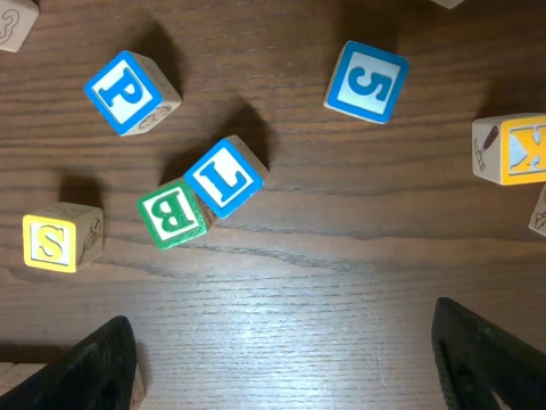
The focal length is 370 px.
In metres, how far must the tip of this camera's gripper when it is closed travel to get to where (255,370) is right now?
0.167

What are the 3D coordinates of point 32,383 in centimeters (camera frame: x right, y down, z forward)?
(-4.2, 3.1, 6.4)

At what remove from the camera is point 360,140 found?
20.2 cm

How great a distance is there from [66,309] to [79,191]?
82 mm

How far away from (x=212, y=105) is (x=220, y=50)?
29 millimetres

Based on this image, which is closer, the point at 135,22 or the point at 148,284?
the point at 135,22

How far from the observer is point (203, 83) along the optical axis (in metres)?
0.201

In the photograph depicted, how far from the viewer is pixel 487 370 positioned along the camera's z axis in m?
0.071

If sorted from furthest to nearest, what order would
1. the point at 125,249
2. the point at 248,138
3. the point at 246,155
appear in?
the point at 125,249 > the point at 248,138 > the point at 246,155

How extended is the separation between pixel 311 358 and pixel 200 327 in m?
0.074

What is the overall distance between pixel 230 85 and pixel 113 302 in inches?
6.14

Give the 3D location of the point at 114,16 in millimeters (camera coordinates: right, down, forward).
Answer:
(-85, -101, 196)

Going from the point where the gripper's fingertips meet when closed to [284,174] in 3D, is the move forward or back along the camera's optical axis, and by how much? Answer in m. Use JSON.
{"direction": "forward", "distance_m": 0.115}

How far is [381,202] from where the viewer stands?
210 millimetres

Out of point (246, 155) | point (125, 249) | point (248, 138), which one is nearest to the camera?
point (246, 155)

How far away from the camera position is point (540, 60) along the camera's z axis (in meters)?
0.186

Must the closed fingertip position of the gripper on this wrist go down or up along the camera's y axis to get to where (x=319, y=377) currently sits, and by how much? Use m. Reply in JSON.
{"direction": "down", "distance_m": 0.078}

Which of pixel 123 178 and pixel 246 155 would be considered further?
pixel 123 178

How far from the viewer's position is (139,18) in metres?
0.196

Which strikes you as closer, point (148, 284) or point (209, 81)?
point (209, 81)

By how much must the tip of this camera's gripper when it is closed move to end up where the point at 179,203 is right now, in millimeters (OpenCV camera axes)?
(-47, -35, 93)

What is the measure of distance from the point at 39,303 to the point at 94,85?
15.6cm

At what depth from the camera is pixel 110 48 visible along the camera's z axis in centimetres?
20.1

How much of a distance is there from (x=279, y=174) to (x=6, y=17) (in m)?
0.160

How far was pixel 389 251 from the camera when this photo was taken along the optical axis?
0.710 feet

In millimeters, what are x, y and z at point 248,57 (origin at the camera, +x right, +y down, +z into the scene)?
(-13, -79, 196)

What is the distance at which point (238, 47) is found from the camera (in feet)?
0.641
